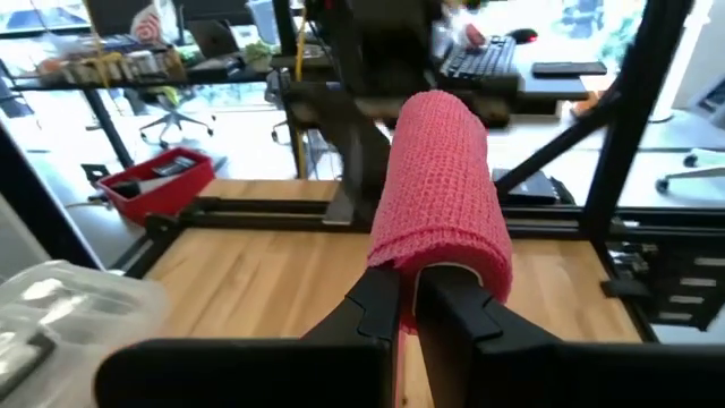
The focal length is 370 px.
Query: Depth estimate for the pinkish-red woven fabric bandage near <436, 186>, please.
A. 0.11 metres
B. 0.18 metres
Result: A
Query: What is the depth value of point <675, 91>?
A. 4.59 metres
B. 13.02 metres
C. 7.73 metres
D. 2.72 metres
Result: D
Query: From this vantage point, how far off is point <96, 143>?
A. 0.57 metres
B. 3.39 metres
C. 1.03 metres
D. 1.87 metres
Result: B
Query: Is point <154, 61> nearer the camera than point <90, 186> is?
A. Yes
B. No
Result: A
